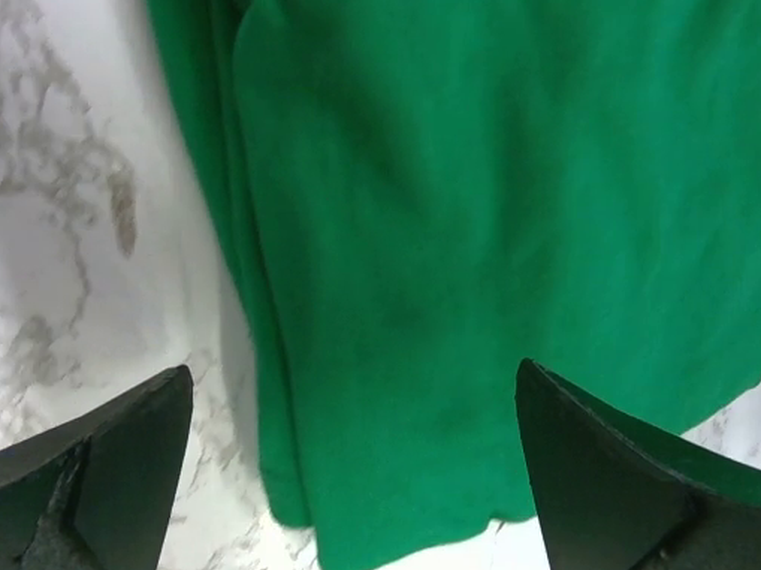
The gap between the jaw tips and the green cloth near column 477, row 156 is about 6.3 centimeters.
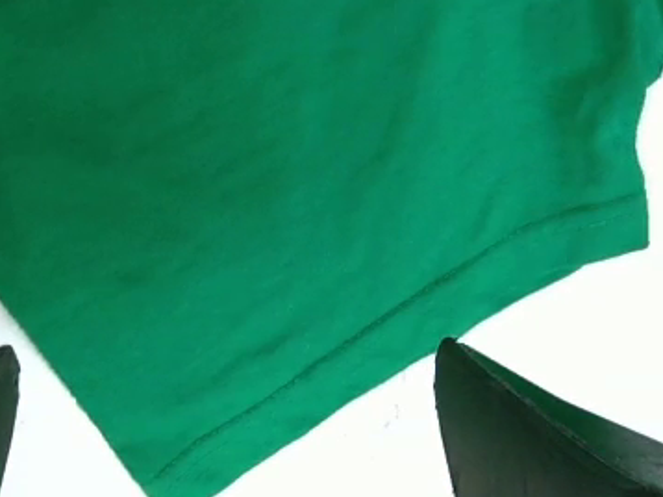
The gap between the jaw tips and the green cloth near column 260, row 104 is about 6.0 centimeters.
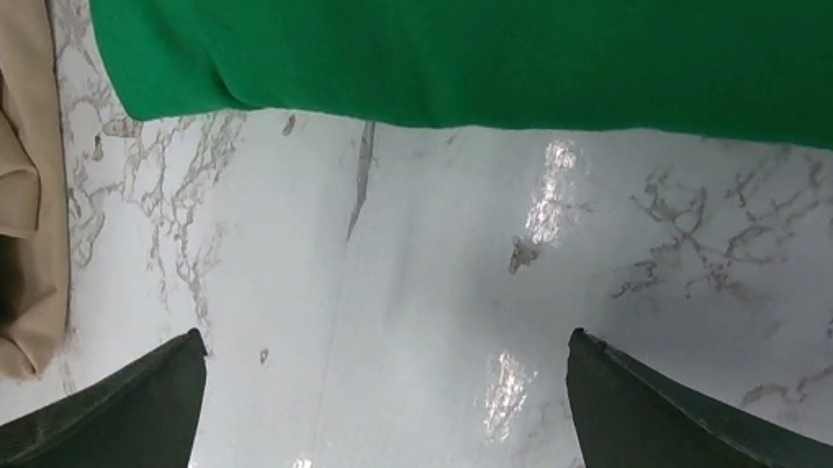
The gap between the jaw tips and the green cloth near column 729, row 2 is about 9.7 centimeters.
